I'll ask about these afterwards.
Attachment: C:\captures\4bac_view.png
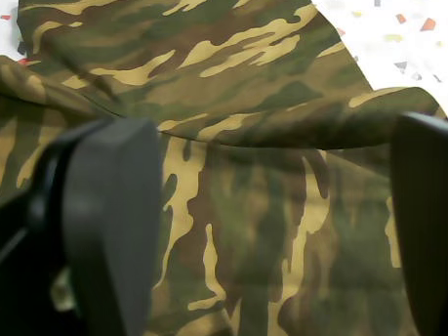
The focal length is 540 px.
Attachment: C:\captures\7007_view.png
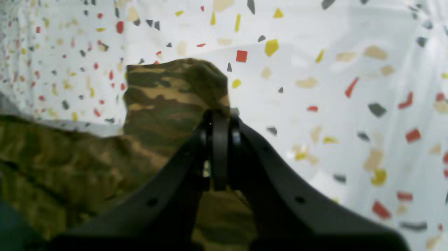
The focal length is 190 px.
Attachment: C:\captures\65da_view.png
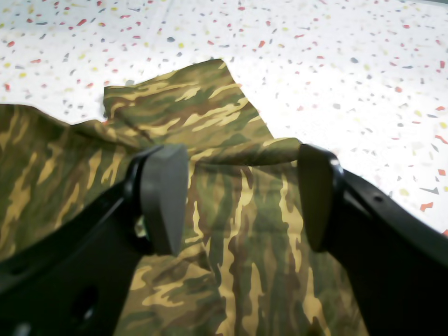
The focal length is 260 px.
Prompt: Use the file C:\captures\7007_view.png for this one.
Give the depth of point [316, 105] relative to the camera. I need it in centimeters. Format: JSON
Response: {"result_cm": 14.0}

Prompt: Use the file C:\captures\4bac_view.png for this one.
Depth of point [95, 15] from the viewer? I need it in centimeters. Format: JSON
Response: {"result_cm": 35.6}

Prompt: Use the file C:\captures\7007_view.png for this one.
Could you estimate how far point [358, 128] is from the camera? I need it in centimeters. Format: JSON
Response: {"result_cm": 13.3}

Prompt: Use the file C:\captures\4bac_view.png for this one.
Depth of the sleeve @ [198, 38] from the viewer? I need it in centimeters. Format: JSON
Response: {"result_cm": 34.7}

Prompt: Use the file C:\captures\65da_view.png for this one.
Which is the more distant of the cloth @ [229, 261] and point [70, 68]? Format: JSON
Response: {"result": "point [70, 68]"}

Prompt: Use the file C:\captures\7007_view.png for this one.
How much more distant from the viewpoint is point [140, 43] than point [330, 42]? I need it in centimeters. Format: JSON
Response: {"result_cm": 6.4}

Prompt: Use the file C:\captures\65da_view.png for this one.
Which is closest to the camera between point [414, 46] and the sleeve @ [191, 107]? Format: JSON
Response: {"result": "sleeve @ [191, 107]"}

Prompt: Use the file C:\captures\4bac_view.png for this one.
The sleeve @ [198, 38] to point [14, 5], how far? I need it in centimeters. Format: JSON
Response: {"result_cm": 12.9}

